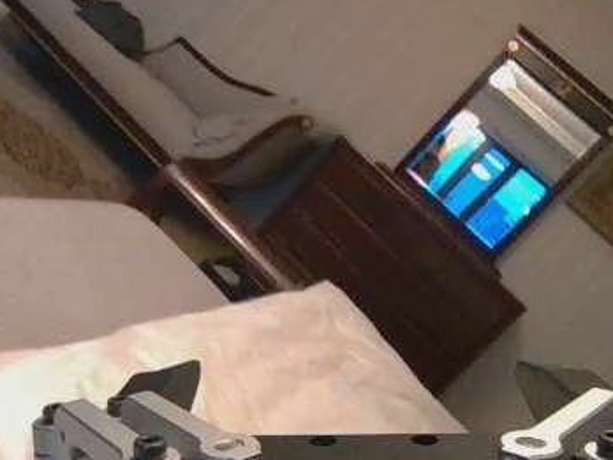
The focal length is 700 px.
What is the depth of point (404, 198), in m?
3.150
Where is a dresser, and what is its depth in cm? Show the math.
Pixel: (356, 228)
Opposite edges: (299, 184), (485, 346)
Size in the image = √((485 − 299)² + (346 − 184)²) = 247 px
Actual size ≈ 111.5 cm
Depth = focal length × actual size / size in the image = 700 × 111.5 / 247 = 316.0 cm
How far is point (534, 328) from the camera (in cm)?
349.2
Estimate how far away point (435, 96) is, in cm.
361.4
